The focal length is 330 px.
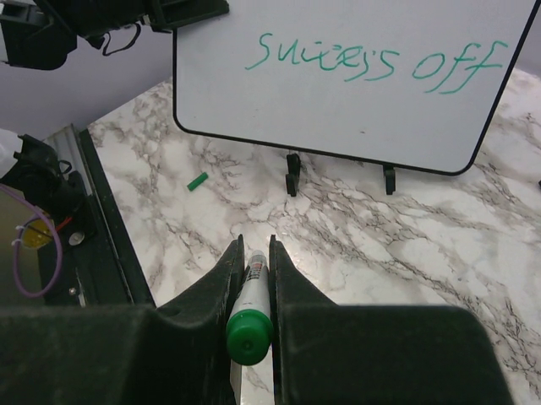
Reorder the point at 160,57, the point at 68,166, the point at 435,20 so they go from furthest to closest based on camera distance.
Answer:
the point at 160,57 → the point at 68,166 → the point at 435,20

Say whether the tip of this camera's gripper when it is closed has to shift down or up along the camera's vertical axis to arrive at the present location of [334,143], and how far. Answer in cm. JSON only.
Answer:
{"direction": "up", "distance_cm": 10.5}

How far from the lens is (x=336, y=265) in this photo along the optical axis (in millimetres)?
443

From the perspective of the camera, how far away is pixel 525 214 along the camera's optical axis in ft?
1.373

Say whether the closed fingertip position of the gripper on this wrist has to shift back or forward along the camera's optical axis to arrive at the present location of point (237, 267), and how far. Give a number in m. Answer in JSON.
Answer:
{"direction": "back", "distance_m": 0.035}

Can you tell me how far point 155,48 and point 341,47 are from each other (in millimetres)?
568

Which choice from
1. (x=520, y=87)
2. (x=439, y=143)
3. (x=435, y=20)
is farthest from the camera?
(x=520, y=87)

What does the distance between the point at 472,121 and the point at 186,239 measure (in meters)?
0.440

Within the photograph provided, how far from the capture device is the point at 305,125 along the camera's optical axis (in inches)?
17.99

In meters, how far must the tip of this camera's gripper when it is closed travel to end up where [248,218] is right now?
0.376

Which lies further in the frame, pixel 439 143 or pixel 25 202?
pixel 25 202

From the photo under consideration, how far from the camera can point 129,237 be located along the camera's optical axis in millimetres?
561

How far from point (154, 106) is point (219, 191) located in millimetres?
343

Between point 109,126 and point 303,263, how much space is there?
590 millimetres

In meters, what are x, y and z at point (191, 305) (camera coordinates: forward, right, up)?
(0.082, -0.020, -0.025)

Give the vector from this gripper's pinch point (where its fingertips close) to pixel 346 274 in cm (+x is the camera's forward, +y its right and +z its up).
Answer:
(28.3, 10.2, -7.2)

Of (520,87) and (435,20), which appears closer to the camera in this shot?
(435,20)

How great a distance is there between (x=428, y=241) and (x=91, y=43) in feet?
1.720

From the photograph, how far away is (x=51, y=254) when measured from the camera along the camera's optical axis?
1.899 feet

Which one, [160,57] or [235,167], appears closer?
[235,167]

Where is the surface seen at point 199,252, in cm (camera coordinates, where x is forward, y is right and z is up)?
(50.8, -11.3, -7.4)

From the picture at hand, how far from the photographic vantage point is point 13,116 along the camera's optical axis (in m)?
0.735

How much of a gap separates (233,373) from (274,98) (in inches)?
15.76

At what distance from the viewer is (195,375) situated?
57mm

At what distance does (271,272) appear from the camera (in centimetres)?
11.8

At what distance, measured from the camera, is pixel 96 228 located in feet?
1.932

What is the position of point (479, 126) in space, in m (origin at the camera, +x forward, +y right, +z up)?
(0.421, 0.265, 0.099)
